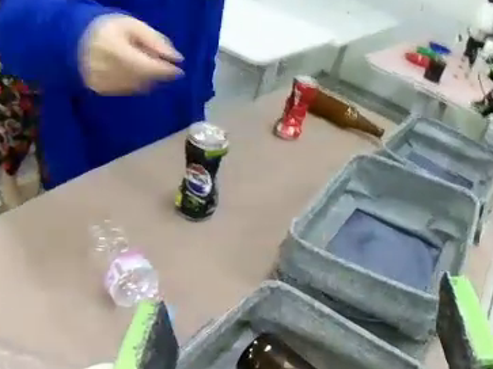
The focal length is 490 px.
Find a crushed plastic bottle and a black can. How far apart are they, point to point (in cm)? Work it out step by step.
Crushed plastic bottle: at (131, 282), depth ≈ 49.4 cm
Black can: at (207, 147), depth ≈ 62.9 cm
Difference across the image ≈ 16.1 cm
Depth difference = 62.9 − 49.4 = 13.5 cm
Distance = √(difference across the image² + depth difference²) = √(16.1² + 13.5²) = 21.0 cm
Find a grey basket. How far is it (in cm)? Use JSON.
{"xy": [402, 223], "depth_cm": 79.2}
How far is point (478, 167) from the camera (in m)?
1.035
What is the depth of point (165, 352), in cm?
12.4
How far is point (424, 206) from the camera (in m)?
0.789
